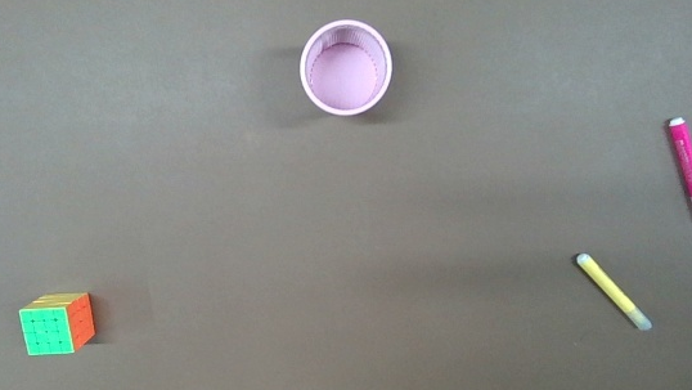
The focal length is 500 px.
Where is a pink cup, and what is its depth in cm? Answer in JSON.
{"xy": [346, 65], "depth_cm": 57.7}
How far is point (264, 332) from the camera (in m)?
0.66
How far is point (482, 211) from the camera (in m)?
0.61
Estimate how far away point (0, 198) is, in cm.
63.2
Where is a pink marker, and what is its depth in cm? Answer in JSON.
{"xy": [686, 155], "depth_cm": 57.9}
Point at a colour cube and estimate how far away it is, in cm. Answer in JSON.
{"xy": [57, 322], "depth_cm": 60.7}
